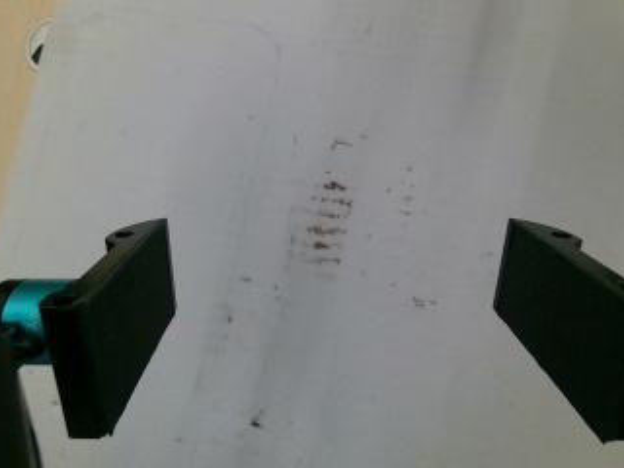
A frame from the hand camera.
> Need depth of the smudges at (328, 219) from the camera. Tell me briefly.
It's 31.4 centimeters away.
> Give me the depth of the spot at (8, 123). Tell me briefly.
35.8 centimeters from the camera.
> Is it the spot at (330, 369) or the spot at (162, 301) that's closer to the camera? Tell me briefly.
The spot at (162, 301) is nearer the lens.
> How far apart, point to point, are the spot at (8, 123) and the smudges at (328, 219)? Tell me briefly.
I'd say 29.3 centimeters.
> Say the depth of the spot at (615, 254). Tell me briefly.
29.7 centimeters, roughly.
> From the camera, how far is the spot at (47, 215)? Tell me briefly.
I'd say 32.9 centimeters.
